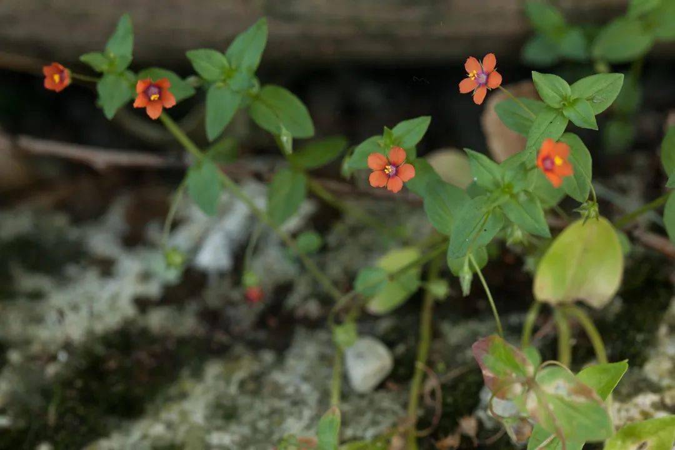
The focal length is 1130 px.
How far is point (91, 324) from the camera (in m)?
0.29
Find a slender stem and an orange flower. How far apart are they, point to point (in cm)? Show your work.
Slender stem: at (255, 209), depth: about 28.2 cm
Orange flower: at (480, 77), depth: about 23.2 cm
Offset in the image plane: about 5.7 cm
Depth offset = 28.2 - 23.2 = 5.0 cm
Total distance = sqrt(offset in the image plane^2 + depth offset^2) = sqrt(5.7^2 + 5.0^2) = 7.6 cm
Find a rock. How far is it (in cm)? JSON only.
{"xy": [367, 364], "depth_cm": 27.1}
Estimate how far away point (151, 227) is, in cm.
31.6
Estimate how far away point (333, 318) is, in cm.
29.1
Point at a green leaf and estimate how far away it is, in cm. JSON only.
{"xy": [581, 265], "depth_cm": 26.1}
